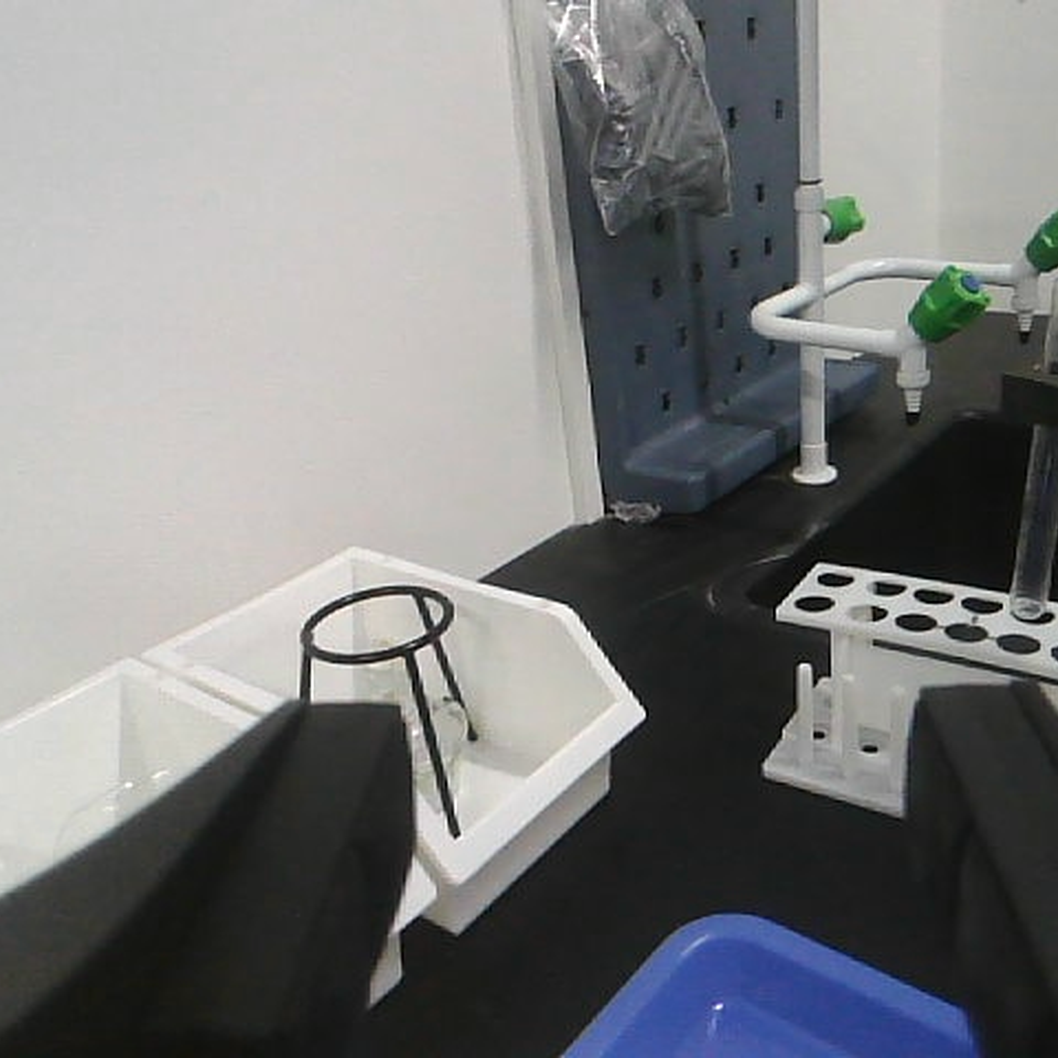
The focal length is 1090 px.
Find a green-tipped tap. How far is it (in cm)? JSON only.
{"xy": [955, 298], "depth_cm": 78.5}
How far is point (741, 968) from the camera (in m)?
0.50
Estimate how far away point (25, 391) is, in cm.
60.9
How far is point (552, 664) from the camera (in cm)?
64.2
